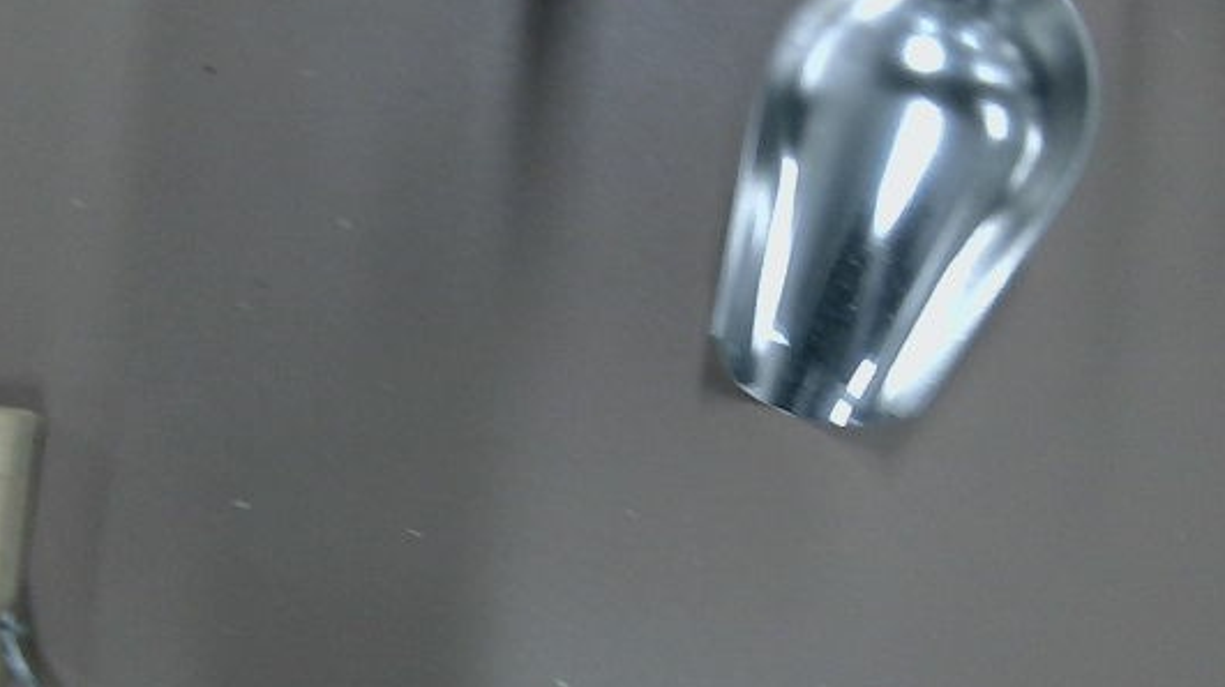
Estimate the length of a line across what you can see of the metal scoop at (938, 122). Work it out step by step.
Physical span ≈ 9.7 cm
Edges: (769, 70), (1080, 167)
Span in the image = √((1080 − 769)² + (167 − 70)²) = 326 px
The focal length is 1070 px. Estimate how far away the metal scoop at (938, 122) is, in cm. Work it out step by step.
Depth = focal length × physical span / span in the image = 1070 × 9.7 / 326 = 31.8 cm
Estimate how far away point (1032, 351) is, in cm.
35.2
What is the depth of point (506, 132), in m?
0.350
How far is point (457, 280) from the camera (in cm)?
34.7
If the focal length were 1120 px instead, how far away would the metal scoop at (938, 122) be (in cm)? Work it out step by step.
Depth = focal length × physical span / span in the image = 1120 × 9.7 / 326 = 33.3 cm
